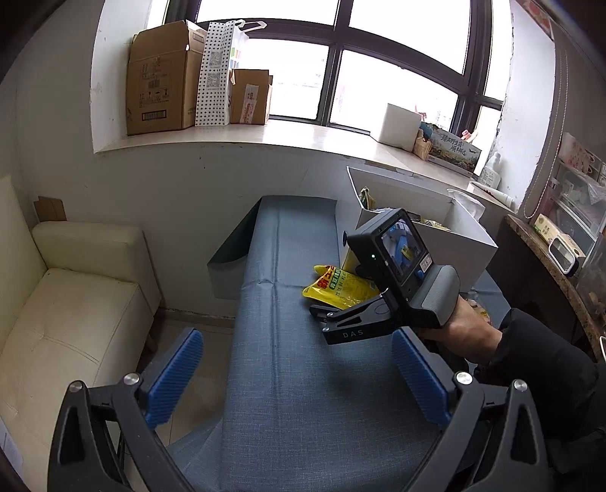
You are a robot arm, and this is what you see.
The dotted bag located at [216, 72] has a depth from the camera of 526 millimetres.
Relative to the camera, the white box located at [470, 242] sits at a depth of 309 millimetres.
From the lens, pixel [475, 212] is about 485 millimetres away.
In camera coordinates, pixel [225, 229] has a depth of 624 millimetres.
